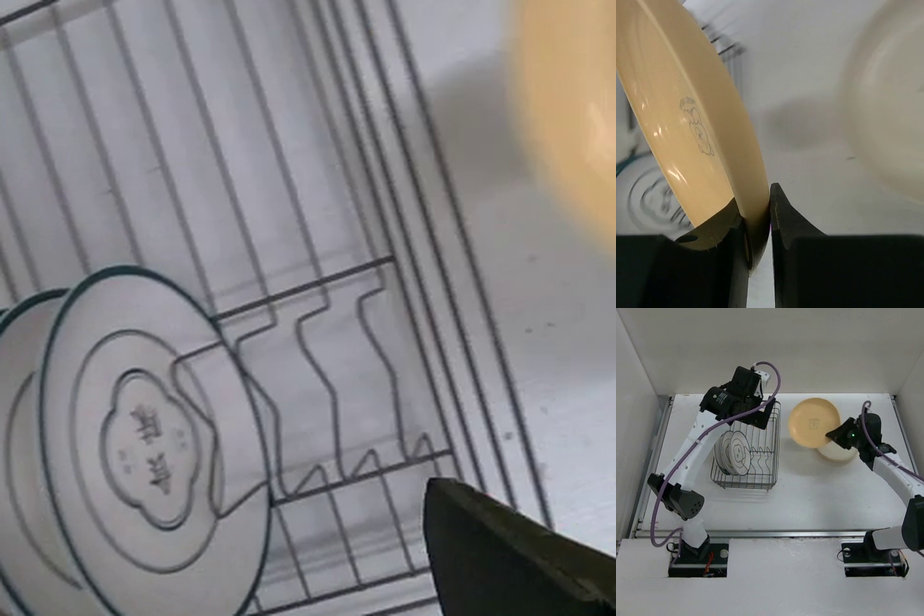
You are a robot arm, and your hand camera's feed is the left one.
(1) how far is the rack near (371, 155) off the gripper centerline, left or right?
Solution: right by 0.086 m
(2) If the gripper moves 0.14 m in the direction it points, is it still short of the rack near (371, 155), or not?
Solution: yes
